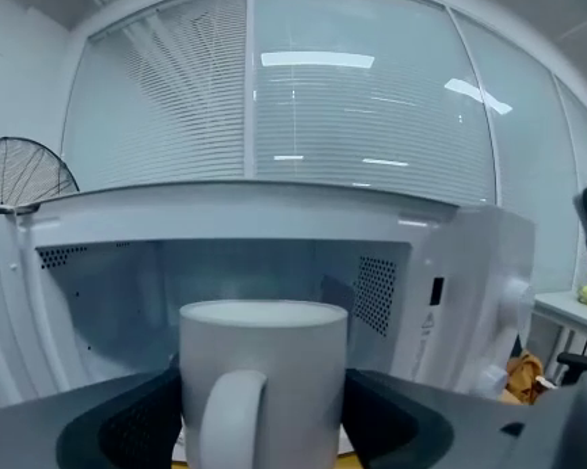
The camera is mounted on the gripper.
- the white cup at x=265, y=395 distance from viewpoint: 65 mm
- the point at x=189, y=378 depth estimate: 73 mm
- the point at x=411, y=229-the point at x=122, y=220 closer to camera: the point at x=122, y=220
